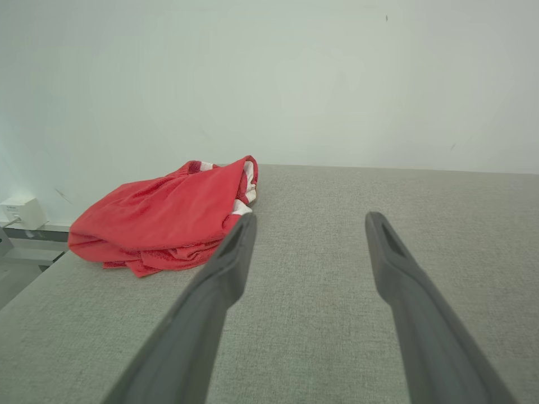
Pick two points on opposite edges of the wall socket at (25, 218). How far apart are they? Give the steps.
Actual size ≈ 10.5 cm
Opposite edges: (15, 197), (32, 230)
Apparent size = sqrt((32 - 15)^2 + (230 - 197)^2) = 37 px
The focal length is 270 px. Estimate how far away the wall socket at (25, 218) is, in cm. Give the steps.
Depth = focal length * actual size / apparent size = 270 * 10.5 / 37 = 76.6 cm
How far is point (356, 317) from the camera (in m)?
0.215
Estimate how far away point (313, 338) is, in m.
0.203
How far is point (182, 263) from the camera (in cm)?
25.7
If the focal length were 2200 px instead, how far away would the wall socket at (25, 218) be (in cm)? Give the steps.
Depth = focal length * actual size / apparent size = 2200 * 10.5 / 37 = 624.3 cm
